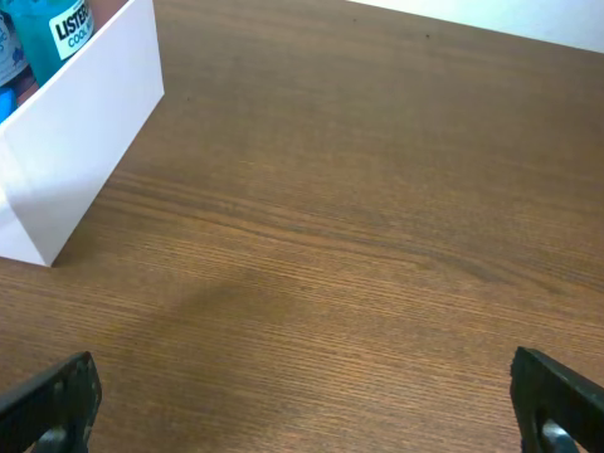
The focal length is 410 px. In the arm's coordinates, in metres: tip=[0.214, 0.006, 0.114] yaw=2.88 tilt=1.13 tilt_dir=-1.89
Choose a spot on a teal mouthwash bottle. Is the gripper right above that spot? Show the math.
Teal mouthwash bottle: pixel (53, 23)
Going straight down, the gripper lands: below the image
Error right in the image ≈ -0.139 m
Error up in the image ≈ 0.202 m
Image right, in the arm's axes = (cos(yaw), sin(yaw)) = (cos(2.88), sin(2.88)) = (-0.966, 0.259)
Image up, in the arm's axes = (-sin(yaw), cos(yaw)) = (-0.259, -0.966)
Move = error right * image right + error up * image up = -0.139 * (-0.966, 0.259) + 0.202 * (-0.259, -0.966) = (0.082, -0.231) m
Target = tip + move = (0.214, 0.006) + (0.082, -0.231) = (0.296, -0.225) m
Length of the move = sqrt(0.082^2 + (-0.231)^2) = 0.245 m
Lined up (within 0.02 m)? 0.245 >= 0.02, so no
